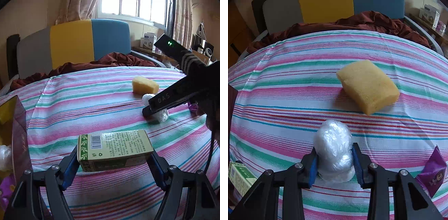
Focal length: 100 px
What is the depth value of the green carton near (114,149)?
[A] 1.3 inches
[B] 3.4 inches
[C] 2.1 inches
B
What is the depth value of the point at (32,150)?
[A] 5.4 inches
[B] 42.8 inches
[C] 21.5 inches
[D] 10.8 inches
A
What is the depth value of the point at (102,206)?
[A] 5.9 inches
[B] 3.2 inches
B
